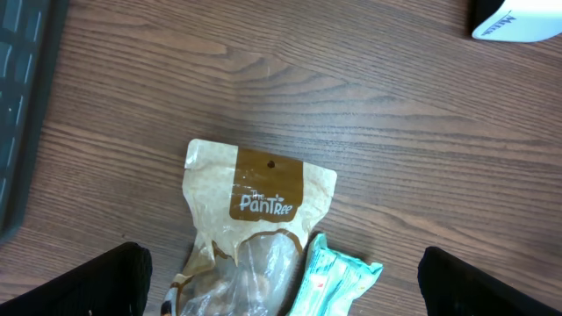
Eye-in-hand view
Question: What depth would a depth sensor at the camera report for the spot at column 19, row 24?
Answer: I'd estimate 22.5 cm.

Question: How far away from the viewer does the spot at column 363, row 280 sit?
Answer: The spot at column 363, row 280 sits about 27.5 cm away.

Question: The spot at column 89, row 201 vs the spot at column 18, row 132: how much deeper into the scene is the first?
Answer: Around 4.4 cm, I think.

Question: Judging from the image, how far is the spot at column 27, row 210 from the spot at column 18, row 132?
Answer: Looks like 9.1 cm.

